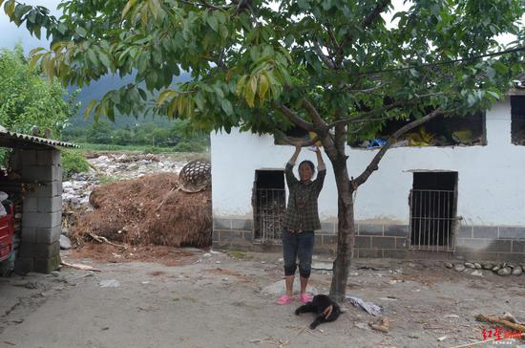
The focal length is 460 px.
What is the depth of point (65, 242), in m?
9.203
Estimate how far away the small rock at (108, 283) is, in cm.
655.1
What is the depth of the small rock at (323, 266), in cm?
793.8
